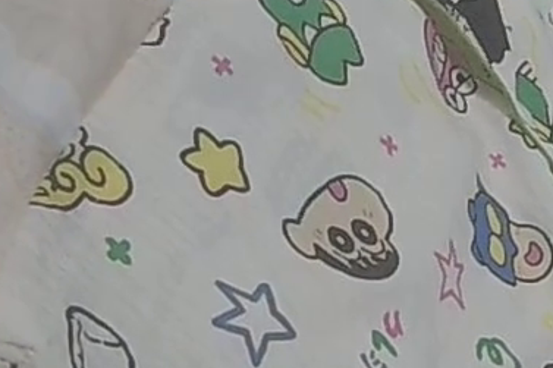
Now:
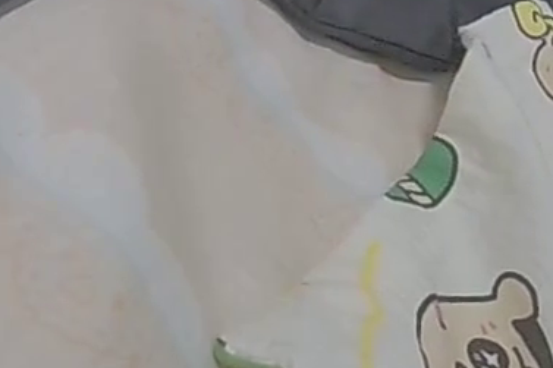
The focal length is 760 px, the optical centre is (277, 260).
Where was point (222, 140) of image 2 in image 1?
out of view
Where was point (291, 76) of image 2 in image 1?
out of view
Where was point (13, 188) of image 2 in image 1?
out of view
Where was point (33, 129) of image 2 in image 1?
out of view
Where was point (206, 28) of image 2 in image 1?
out of view
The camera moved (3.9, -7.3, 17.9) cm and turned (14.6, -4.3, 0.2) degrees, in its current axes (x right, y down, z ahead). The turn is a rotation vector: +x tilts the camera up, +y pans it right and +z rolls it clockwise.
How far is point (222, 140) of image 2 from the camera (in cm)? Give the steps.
In image 1: out of view, so can't triangulate
Estimated depth ≈ 16.7 cm
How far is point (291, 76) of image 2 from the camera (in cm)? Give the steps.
In image 1: out of view, so can't triangulate
Estimated depth ≈ 19.7 cm
